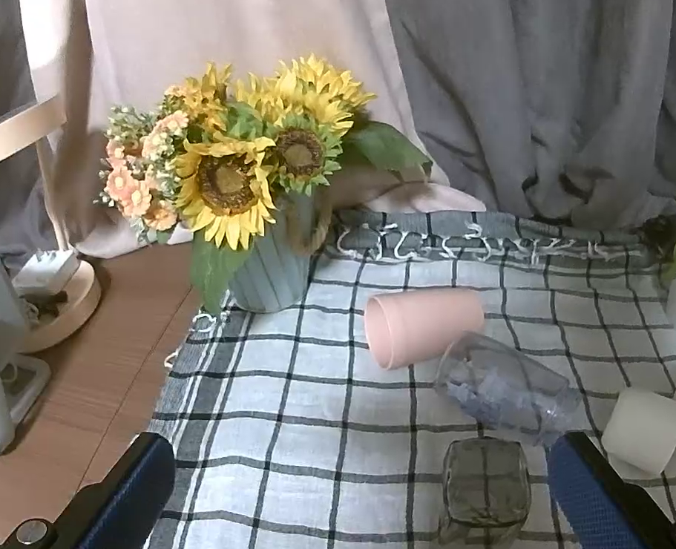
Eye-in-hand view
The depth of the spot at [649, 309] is 48.6 centimetres.
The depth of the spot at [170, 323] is 53.3 centimetres.
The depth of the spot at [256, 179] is 34.9 centimetres.
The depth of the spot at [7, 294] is 37.9 centimetres.
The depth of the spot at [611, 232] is 56.0 centimetres.
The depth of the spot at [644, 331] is 45.8 centimetres.
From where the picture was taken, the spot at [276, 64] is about 51.5 centimetres away.
